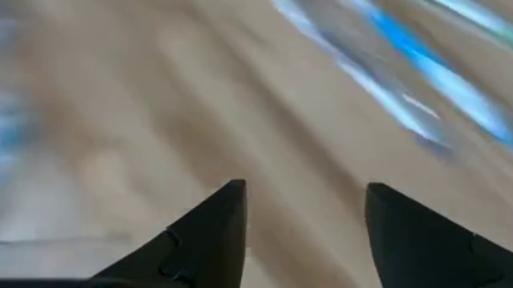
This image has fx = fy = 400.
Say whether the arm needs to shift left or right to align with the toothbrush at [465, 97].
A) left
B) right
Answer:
B
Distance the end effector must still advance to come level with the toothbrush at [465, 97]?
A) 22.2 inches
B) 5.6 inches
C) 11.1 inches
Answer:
B
